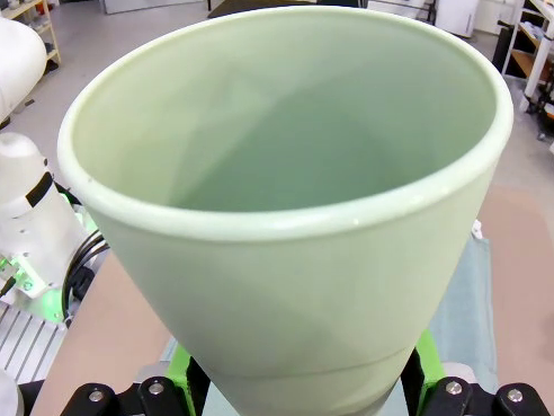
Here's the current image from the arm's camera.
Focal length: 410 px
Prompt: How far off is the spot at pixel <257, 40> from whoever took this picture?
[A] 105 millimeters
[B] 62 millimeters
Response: [A]

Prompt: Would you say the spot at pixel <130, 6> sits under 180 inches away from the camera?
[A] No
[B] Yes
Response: [B]

